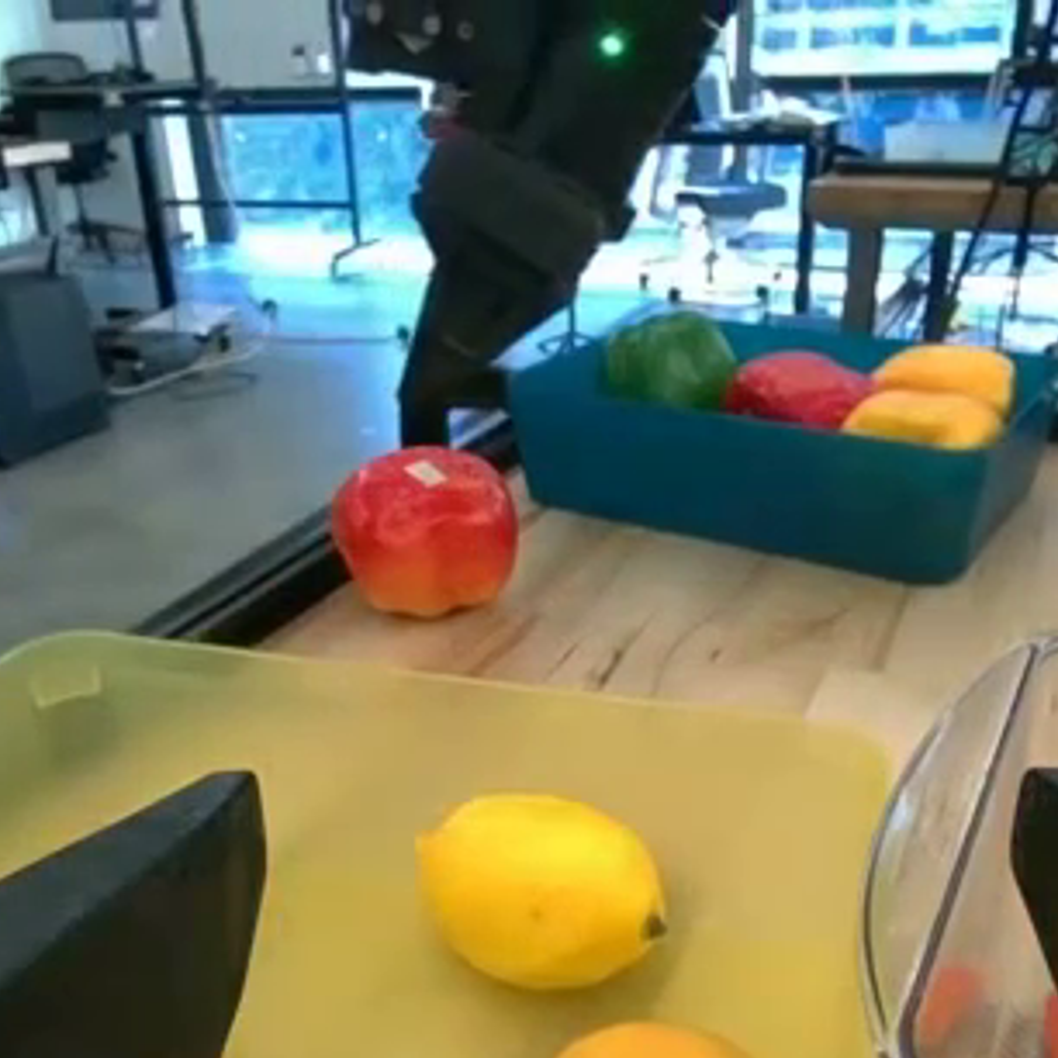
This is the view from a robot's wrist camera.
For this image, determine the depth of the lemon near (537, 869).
Roughly 275 mm.
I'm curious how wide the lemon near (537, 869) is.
Roughly 60 mm.
